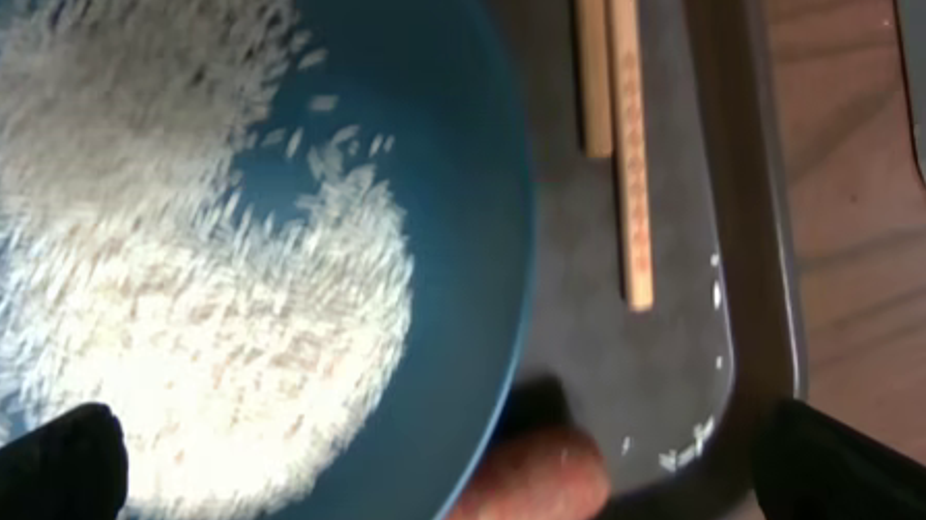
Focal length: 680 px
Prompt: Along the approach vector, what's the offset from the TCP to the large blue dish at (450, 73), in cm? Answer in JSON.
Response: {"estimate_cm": 7.2}

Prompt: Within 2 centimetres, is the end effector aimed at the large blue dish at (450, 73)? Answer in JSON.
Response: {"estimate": false}

